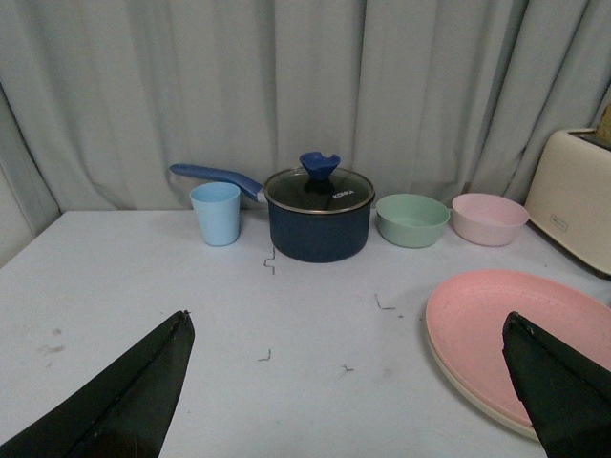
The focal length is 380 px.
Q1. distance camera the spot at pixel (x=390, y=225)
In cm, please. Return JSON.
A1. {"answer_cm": 60.8}

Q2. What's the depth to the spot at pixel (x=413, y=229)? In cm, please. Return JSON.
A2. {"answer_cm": 59.0}

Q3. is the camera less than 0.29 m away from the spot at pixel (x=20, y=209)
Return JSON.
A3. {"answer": false}

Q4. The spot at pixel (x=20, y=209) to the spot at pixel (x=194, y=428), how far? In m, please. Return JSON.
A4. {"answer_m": 0.503}

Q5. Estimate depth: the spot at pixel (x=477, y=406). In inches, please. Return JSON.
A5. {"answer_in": 13.7}

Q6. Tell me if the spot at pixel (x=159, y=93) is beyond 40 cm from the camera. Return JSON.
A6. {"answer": true}

